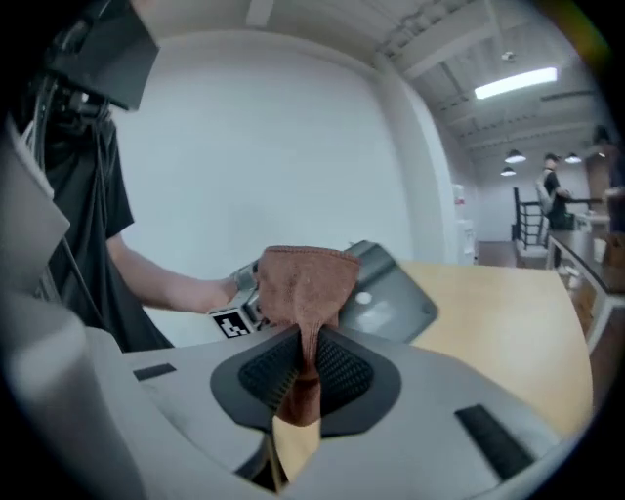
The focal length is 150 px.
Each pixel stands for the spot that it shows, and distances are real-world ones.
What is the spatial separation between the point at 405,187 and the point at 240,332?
152.0 centimetres

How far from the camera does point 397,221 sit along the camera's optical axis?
1.095 metres

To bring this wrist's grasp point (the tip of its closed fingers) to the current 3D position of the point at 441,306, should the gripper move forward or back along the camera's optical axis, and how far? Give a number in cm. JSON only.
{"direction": "forward", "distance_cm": 26.3}

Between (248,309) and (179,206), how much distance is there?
66.7 centimetres

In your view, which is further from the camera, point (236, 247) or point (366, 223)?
point (366, 223)

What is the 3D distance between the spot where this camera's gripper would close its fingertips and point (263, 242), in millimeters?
615

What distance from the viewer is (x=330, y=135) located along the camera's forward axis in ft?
2.635

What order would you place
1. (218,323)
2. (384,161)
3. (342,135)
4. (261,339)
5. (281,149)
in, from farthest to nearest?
(384,161)
(342,135)
(281,149)
(218,323)
(261,339)

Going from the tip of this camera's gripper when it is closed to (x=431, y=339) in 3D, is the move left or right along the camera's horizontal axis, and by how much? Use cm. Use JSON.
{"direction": "right", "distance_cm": 30.9}

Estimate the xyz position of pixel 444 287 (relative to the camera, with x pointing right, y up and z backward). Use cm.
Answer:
(53.5, -15.5, -45.7)

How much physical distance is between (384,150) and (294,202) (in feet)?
3.109

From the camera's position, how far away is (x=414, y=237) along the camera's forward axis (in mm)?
1226

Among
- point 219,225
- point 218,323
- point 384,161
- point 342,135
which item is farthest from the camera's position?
point 384,161

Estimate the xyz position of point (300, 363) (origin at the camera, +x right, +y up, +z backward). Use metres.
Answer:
(-0.008, -0.087, -0.094)

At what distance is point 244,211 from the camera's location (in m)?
0.635

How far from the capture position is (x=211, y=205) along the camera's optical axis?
1.873ft

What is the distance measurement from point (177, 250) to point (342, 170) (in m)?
0.986

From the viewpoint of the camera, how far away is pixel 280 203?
0.704 metres

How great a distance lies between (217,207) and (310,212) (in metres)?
0.455

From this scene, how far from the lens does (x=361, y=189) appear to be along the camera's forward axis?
91.5 centimetres

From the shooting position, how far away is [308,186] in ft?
2.489

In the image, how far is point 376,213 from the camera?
0.976 meters

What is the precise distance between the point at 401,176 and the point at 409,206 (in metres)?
0.285

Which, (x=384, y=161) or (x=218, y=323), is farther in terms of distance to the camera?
(x=384, y=161)

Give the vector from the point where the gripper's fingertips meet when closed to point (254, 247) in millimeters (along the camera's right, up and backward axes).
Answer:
(-256, 58, -553)

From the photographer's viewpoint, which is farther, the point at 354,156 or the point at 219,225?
the point at 354,156

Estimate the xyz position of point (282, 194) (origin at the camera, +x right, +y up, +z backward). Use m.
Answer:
(-0.141, 0.270, -0.705)
